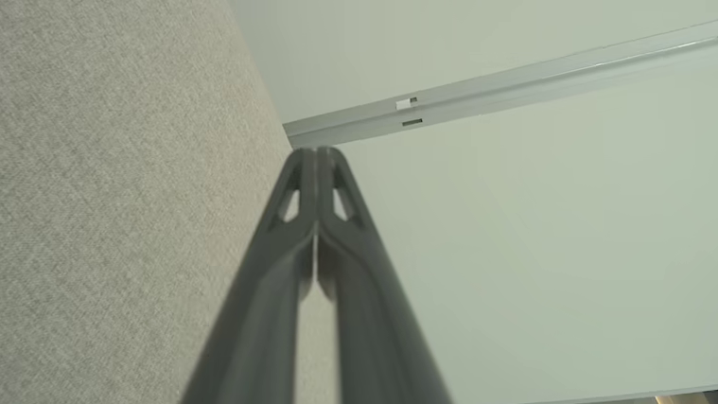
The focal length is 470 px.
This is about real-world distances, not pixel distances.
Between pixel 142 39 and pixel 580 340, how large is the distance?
3.936 feet

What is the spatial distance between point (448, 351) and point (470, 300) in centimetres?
20.0

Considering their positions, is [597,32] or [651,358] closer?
[597,32]

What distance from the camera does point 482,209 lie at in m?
0.933

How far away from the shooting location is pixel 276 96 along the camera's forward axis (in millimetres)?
772

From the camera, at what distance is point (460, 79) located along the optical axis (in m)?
0.744

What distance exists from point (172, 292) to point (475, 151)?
691mm

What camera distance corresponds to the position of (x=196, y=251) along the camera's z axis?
0.263 m

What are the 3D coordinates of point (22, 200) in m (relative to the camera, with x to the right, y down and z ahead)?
(-0.124, 0.000, 0.157)

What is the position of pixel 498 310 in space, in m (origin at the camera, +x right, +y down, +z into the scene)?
(0.310, 0.240, 1.127)

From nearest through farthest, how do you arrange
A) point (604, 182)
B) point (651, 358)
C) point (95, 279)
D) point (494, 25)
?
point (95, 279)
point (494, 25)
point (604, 182)
point (651, 358)

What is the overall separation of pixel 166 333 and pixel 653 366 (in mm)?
1303

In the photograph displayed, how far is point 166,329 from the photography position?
9.04 inches

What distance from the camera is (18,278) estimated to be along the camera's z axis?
15.4 cm

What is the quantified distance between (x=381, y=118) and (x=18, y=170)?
0.678 meters

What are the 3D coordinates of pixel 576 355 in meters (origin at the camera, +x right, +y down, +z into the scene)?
(0.513, 0.358, 1.214)

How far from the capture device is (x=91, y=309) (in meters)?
0.185

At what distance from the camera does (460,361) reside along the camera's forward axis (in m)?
1.264

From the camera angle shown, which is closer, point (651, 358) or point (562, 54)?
point (562, 54)

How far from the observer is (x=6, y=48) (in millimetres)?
153

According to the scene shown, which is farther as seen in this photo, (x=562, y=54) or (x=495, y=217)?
(x=495, y=217)

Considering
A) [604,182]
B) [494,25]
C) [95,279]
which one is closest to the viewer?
[95,279]

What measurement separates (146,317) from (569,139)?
772mm
